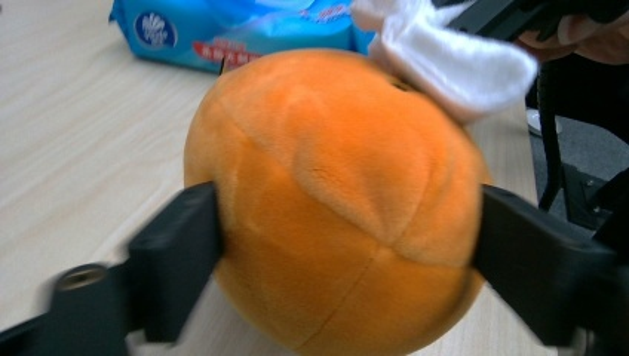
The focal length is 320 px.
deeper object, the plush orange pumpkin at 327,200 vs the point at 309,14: The point at 309,14.
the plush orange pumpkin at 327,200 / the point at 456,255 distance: 3 cm.
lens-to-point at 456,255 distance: 8 cm.
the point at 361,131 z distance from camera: 7 cm.
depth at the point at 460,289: 8 cm.
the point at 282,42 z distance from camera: 24 cm.
